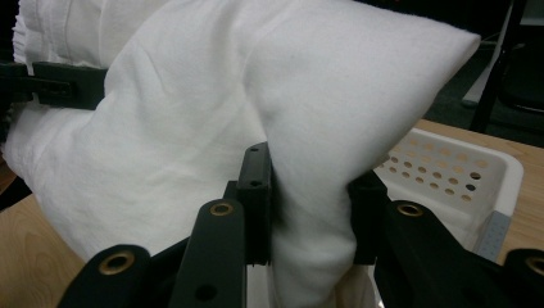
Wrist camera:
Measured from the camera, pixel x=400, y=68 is 71 mm away.
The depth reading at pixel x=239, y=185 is 76 mm.
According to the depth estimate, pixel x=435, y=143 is 268 mm from the camera.
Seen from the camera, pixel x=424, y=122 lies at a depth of 409 mm.
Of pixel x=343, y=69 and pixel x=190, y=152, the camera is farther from pixel x=190, y=152.
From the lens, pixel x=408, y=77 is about 69 mm away.
